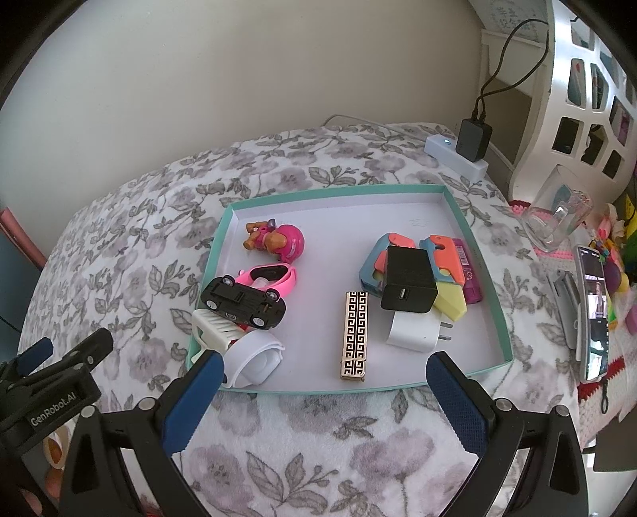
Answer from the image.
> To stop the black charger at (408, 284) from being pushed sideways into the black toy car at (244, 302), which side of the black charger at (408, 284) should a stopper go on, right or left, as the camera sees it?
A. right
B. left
B. left
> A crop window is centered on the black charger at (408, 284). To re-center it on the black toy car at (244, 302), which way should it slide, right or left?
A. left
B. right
A. left
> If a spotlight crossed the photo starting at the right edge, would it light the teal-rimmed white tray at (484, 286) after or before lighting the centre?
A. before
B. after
A. before
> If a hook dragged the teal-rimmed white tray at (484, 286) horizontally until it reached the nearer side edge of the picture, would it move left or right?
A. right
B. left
A. right
